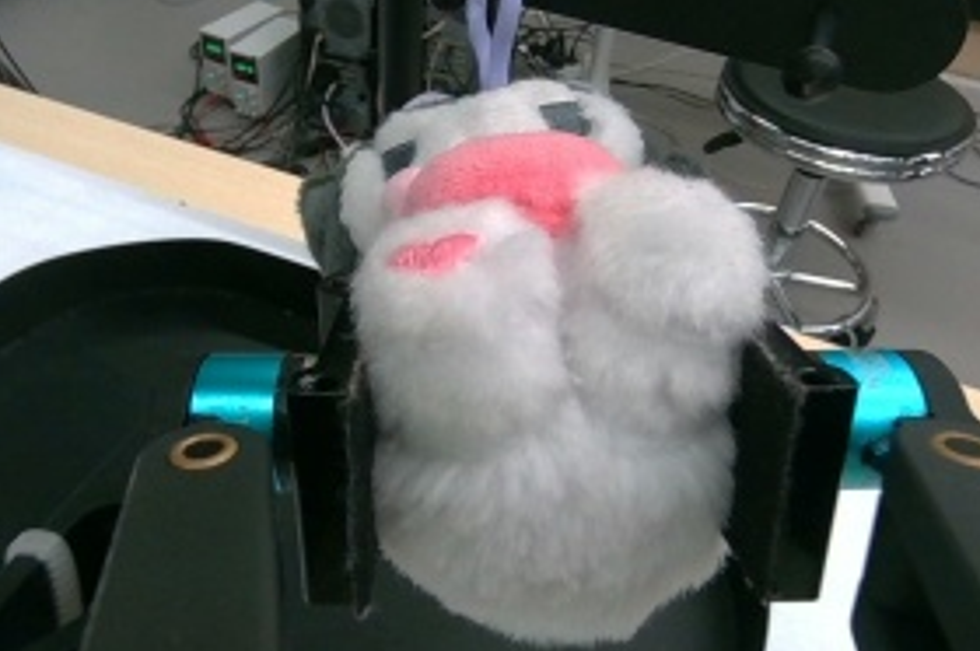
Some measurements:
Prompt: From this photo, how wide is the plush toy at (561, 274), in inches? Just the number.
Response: 1.7

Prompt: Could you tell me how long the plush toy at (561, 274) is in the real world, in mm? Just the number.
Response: 73

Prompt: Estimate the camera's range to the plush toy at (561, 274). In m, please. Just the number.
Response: 0.086

